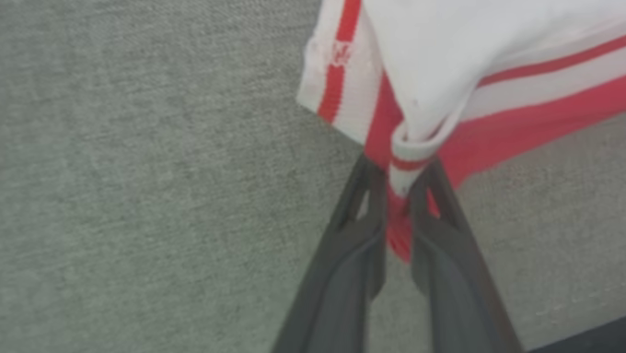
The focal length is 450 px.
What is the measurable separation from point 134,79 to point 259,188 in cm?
4.0

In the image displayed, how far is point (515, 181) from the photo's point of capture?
124 millimetres

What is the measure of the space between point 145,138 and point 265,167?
1.16 inches

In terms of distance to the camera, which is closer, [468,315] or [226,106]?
[468,315]

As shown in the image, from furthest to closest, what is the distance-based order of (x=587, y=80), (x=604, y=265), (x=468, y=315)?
(x=604, y=265), (x=587, y=80), (x=468, y=315)

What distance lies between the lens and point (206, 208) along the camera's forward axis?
0.124m

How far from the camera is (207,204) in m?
0.124

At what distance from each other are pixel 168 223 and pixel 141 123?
0.026 meters

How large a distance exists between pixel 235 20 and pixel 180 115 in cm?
2.7

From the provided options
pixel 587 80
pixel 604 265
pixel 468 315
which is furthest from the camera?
pixel 604 265

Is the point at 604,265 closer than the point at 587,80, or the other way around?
the point at 587,80

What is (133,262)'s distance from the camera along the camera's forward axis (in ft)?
0.416

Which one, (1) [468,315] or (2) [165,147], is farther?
(2) [165,147]

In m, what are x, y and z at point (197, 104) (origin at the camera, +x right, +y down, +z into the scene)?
(-0.028, -0.018, 0.120)

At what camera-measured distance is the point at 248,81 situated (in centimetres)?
11.9

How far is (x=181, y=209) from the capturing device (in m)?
0.124

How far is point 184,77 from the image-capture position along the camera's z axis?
0.393 ft

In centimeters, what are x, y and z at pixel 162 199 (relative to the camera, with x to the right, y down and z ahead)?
(-3.6, 0.5, 12.4)

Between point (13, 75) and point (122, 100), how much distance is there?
0.026 metres

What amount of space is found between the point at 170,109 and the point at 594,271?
13.3 cm

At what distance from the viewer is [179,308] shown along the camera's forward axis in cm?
13.0

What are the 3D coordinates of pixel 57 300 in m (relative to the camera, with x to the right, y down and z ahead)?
(-0.061, 0.030, 0.129)

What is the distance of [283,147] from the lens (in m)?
0.121
